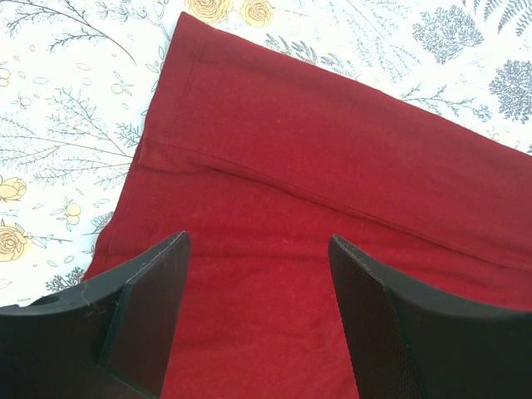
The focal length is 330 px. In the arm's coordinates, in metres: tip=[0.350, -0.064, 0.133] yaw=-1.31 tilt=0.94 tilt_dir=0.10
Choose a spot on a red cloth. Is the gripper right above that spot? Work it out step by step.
Red cloth: at (270, 154)
Spot straight below the gripper: (228, 230)
Error right in the picture ≈ 0.032 m
Error up in the picture ≈ 0.061 m
Picture right, in the arm's axes = (cos(yaw), sin(yaw)) = (cos(-1.31), sin(-1.31)) = (0.258, -0.966)
Picture up, in the arm's axes = (-sin(yaw), cos(yaw)) = (0.966, 0.258)
Move = error right × picture right + error up × picture up = 0.032 × (0.258, -0.966) + 0.061 × (0.966, 0.258) = (0.067, -0.015) m
Target = tip + move = (0.350, -0.064) + (0.067, -0.015) = (0.417, -0.079) m
Distance to move = √(0.067² + (-0.015)²) = 0.069 m
Lined up (within 0.02 m)? 0.069 ≥ 0.02, so no
